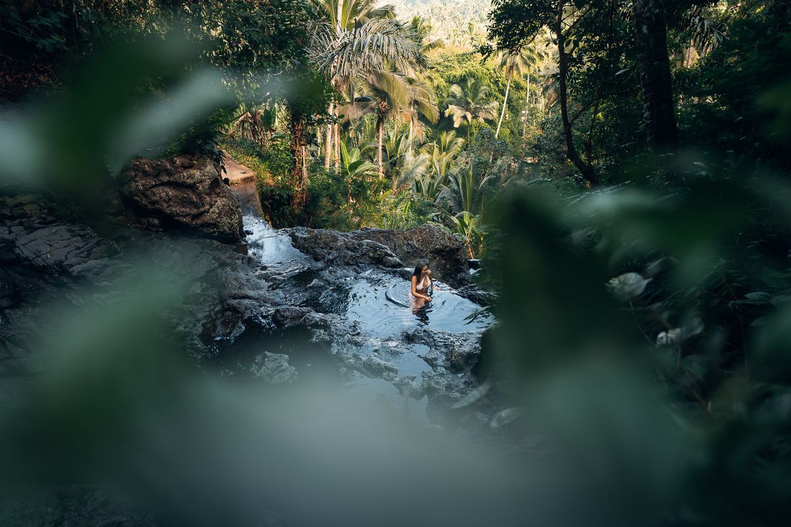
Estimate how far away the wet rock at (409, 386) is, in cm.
408.2
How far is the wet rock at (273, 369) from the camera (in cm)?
360.0
